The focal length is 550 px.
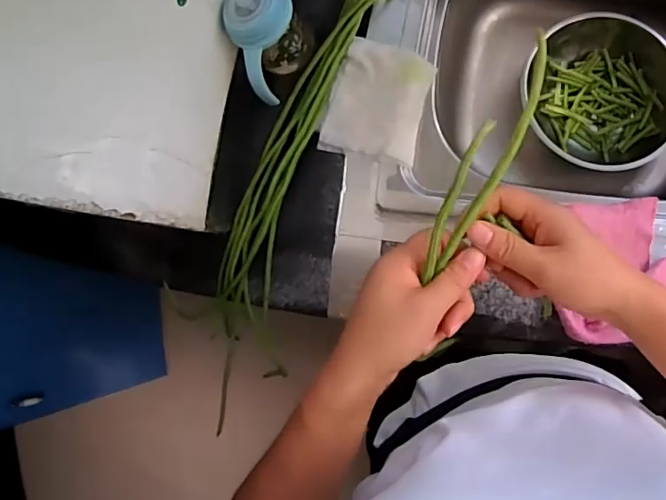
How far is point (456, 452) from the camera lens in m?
0.30

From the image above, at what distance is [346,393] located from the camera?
1.118 feet

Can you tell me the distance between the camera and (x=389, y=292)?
1.128 ft

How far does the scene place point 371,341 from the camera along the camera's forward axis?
0.34 m

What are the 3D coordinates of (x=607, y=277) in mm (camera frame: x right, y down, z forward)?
(170, 19, 313)

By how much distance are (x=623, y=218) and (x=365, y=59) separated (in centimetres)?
30.8

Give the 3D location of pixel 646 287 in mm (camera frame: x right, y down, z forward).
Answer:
(199, 27, 311)

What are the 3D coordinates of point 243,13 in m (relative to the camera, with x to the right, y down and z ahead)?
(-0.096, -0.208, 0.472)

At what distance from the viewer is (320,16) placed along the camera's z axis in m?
0.58

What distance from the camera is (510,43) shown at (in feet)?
2.26

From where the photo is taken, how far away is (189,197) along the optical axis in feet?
1.65

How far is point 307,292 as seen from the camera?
56.7 centimetres

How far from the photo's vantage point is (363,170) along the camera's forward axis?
54.5 cm
